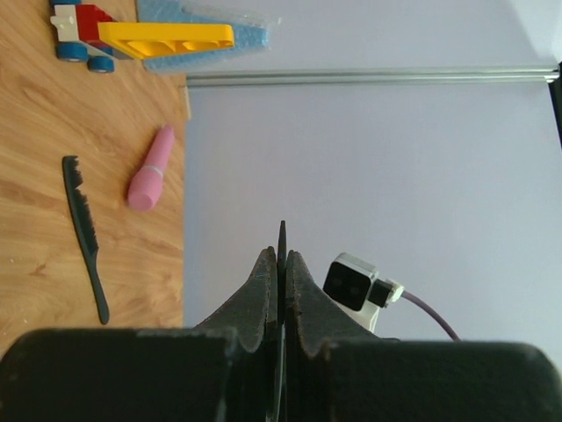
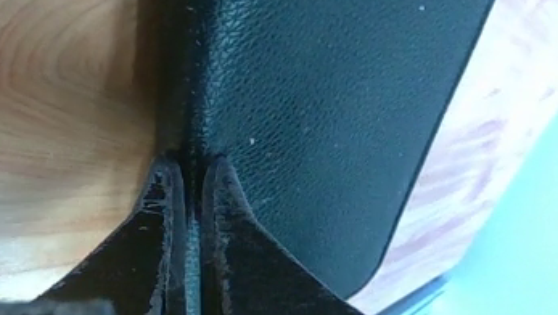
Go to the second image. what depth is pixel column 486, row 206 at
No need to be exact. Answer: 69 cm
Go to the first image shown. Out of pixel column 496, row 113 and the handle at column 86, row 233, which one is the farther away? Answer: Pixel column 496, row 113
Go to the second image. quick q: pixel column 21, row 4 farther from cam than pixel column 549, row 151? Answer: No
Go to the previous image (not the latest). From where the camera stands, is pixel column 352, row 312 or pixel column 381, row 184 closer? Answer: Pixel column 352, row 312
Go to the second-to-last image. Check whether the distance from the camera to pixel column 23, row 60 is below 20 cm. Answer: No
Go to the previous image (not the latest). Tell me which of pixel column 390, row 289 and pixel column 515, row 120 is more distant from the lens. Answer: Pixel column 515, row 120
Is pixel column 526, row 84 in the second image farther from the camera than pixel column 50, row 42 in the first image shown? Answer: Yes
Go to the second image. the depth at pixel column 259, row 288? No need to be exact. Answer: 8 cm
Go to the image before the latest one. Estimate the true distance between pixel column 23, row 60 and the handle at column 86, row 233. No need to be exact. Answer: 18 cm
